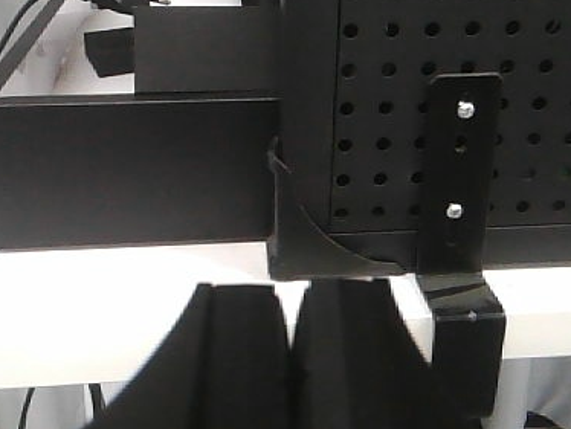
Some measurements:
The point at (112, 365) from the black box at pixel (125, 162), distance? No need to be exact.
~86 millimetres

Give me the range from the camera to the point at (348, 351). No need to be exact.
~90 millimetres

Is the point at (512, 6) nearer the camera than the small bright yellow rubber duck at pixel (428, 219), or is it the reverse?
The camera can't see the small bright yellow rubber duck from here.

